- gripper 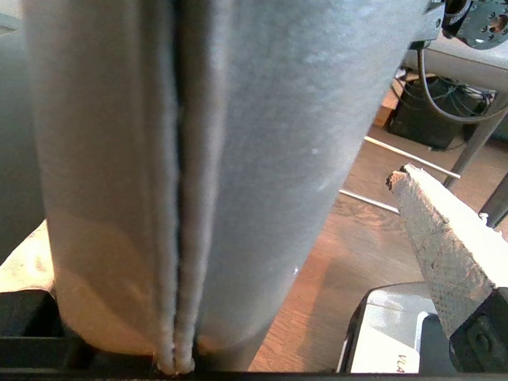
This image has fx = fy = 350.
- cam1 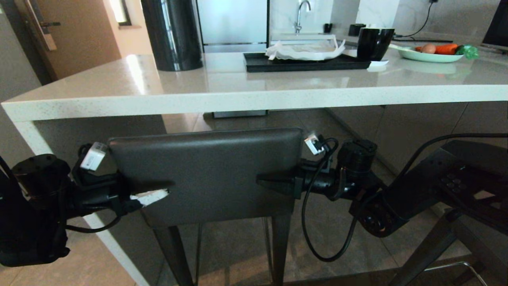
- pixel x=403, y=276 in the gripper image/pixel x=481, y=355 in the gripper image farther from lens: pixel x=403, y=276 in the gripper image
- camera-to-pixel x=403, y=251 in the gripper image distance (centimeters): 111.0
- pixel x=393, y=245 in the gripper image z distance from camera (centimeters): 112.7
